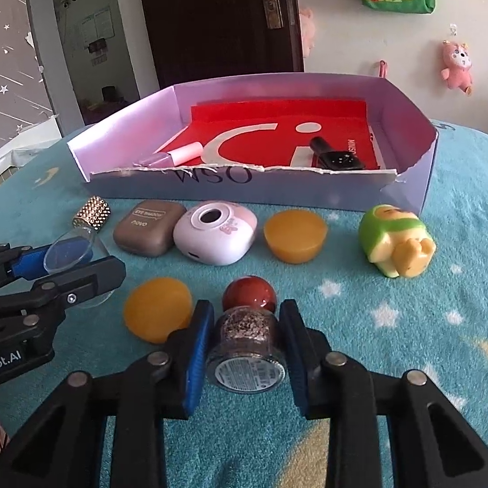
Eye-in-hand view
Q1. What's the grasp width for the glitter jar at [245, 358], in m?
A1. Maybe 0.026 metres.

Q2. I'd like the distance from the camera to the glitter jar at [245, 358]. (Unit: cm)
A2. It's roughly 8.7 centimetres from the lens.

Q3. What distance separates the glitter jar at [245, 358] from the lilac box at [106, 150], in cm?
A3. Best guess: 27.7 centimetres.

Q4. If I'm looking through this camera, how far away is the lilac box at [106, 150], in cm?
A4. It's about 26.9 centimetres away.

